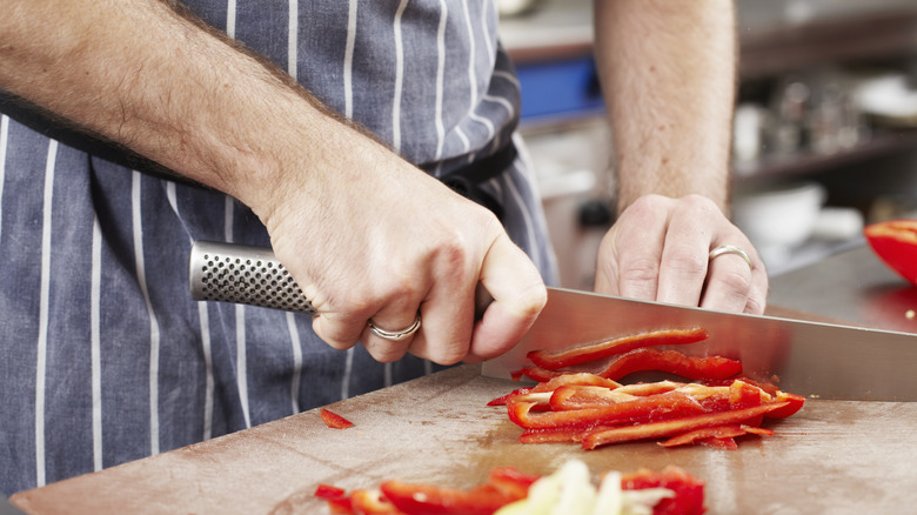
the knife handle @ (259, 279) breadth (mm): 22
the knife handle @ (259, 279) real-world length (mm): 117
